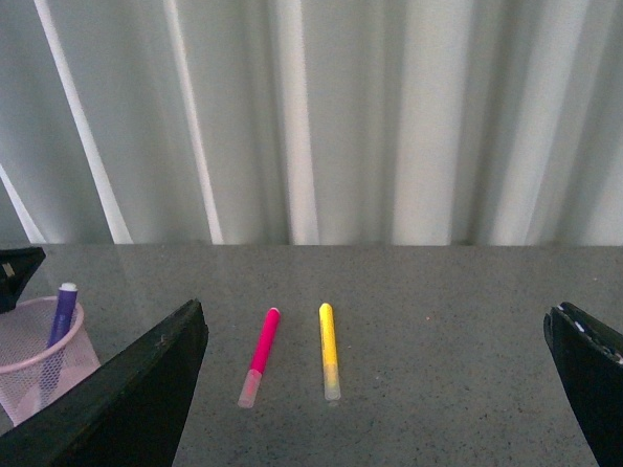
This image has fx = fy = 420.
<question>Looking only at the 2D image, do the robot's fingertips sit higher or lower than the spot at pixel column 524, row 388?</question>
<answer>higher</answer>
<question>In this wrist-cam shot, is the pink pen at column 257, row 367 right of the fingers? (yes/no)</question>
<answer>no</answer>
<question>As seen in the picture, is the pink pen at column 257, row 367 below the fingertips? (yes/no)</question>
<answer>yes</answer>
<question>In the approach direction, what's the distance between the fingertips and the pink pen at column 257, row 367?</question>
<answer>23.0 centimeters</answer>
